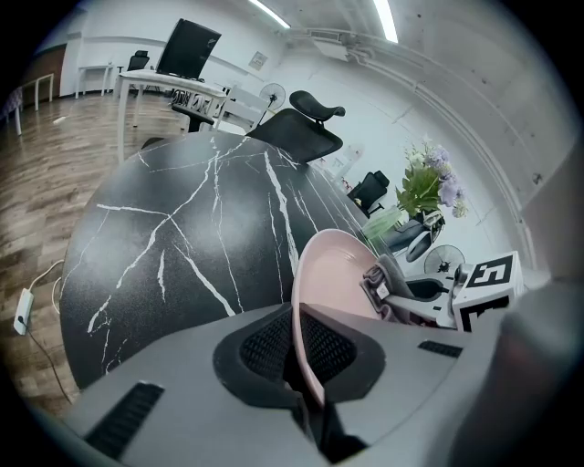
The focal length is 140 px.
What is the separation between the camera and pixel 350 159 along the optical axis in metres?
2.386

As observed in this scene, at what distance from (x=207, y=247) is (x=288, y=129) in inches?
32.19

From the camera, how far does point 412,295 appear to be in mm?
154

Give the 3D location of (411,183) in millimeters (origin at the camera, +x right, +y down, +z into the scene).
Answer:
(312, -132, 276)

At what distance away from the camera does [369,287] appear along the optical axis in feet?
0.644

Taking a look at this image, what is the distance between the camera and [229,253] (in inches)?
4.61

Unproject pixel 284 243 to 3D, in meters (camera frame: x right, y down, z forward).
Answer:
(-0.008, 0.010, 0.168)

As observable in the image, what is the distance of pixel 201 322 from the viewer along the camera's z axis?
0.073 metres

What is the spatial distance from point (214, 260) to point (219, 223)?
42 mm

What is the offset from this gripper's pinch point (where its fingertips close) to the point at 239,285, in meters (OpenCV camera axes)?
(-0.050, -0.012, -0.005)

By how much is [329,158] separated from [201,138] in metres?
2.946

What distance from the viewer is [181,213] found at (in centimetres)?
10.8

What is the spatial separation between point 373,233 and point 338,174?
2.551 metres

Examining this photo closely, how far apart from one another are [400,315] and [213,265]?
24.6 centimetres

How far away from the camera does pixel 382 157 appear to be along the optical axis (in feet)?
6.950

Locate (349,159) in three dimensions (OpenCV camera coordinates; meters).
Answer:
(1.142, -1.500, 2.402)

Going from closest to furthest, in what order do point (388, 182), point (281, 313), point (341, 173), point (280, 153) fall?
point (281, 313) < point (280, 153) < point (388, 182) < point (341, 173)

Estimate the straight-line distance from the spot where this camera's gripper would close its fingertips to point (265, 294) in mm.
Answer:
30

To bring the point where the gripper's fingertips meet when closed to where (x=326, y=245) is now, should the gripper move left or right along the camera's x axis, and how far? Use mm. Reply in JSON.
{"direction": "right", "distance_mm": 38}

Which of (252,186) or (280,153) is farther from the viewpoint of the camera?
(280,153)

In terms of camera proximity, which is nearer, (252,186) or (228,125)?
(252,186)

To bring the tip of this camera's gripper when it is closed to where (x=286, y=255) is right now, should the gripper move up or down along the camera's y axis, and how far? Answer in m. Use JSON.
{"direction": "up", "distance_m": 0.029}

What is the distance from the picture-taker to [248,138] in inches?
13.52

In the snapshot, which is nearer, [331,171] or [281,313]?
[281,313]

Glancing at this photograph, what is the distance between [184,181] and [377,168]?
2990 millimetres

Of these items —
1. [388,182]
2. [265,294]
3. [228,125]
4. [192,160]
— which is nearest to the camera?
[265,294]

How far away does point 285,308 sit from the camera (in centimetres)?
9.9
